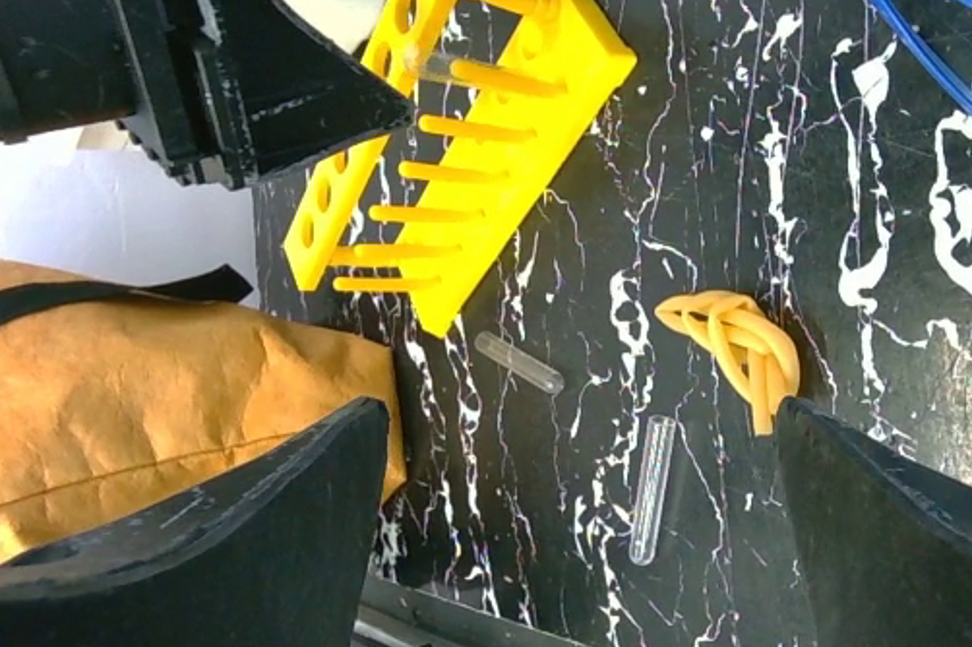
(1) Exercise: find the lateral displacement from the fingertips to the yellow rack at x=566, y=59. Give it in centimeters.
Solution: Left 1.1 centimetres.
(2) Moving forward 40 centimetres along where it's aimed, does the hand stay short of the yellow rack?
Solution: No.
